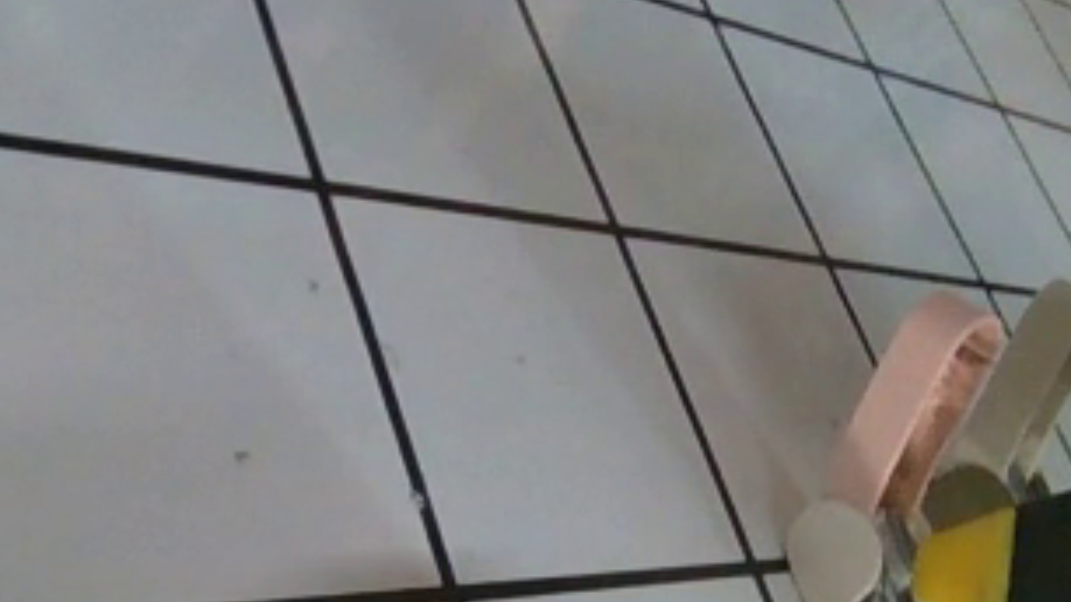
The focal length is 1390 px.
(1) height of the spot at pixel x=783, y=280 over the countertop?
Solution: About 0.0 centimeters
